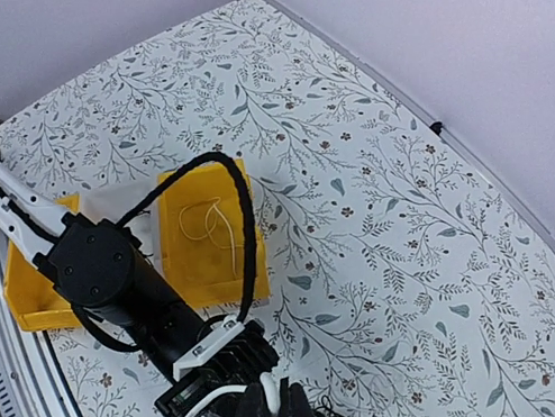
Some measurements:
Of the yellow bin at column 189, row 272 and the spot at column 297, row 148, which has the smaller depth? Answer: The nearer to the camera, of the yellow bin at column 189, row 272 and the spot at column 297, row 148, is the yellow bin at column 189, row 272.
Can you measure the spot at column 405, row 275 to the spot at column 396, row 18? Answer: The spot at column 405, row 275 and the spot at column 396, row 18 are 17 inches apart.
checking depth order, the spot at column 362, row 74 or the spot at column 396, row 18 nearer the camera? Answer: Depth-wise, of the spot at column 362, row 74 and the spot at column 396, row 18, the nearer is the spot at column 396, row 18.
Give the depth of the spot at column 96, row 269 relative to the camera. Answer: From where the picture was taken, the spot at column 96, row 269 is about 9 inches away.
